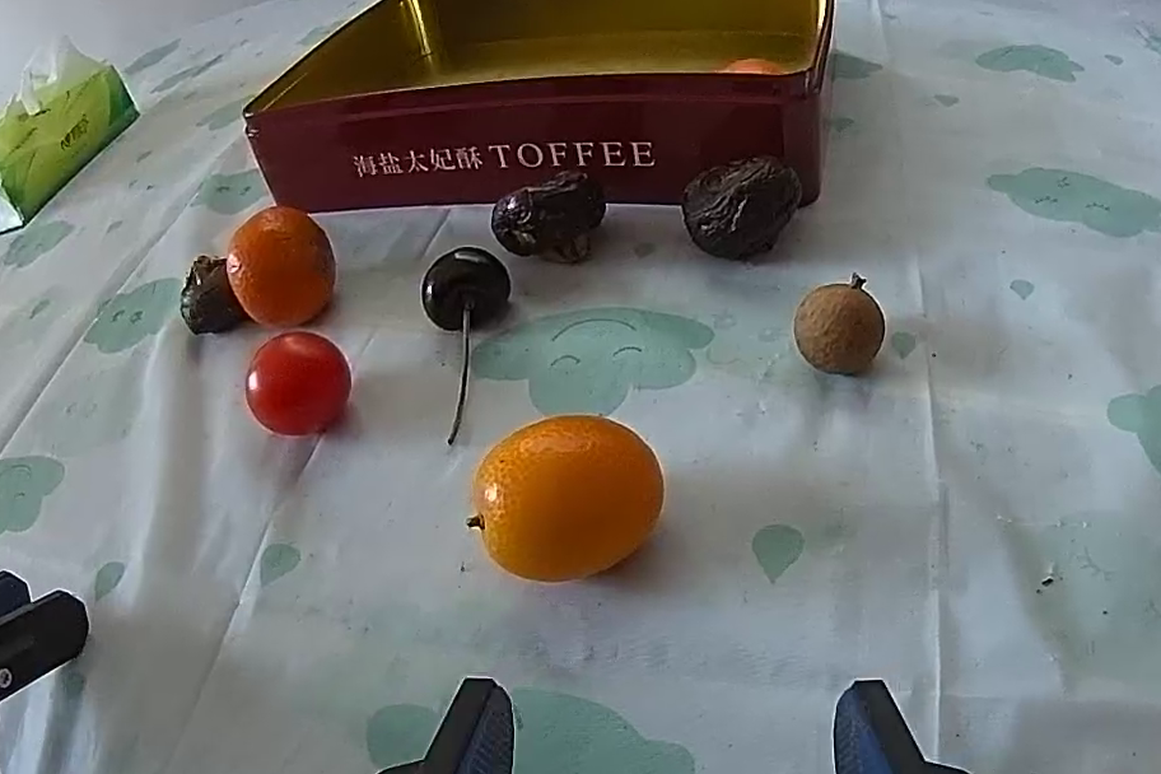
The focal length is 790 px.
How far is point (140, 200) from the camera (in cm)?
34.3
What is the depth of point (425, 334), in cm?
23.6
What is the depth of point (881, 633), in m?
0.16
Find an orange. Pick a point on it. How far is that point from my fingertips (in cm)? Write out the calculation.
Where the fingertips would meet: at (680, 715), depth ≈ 12.9 cm
Orange: at (565, 492), depth ≈ 15.8 cm
Ahead = object depth - fingertip depth = 15.8 - 12.9 = 2.9 cm
Right of the fingertips ≈ -2.3 cm
Down from the fingertips ≈ -3.8 cm
Distance = sqrt(ahead^2 + right^2 + down^2) = sqrt(2.9^2 + (-2.3)^2 + (-3.8)^2) = 5.3 cm
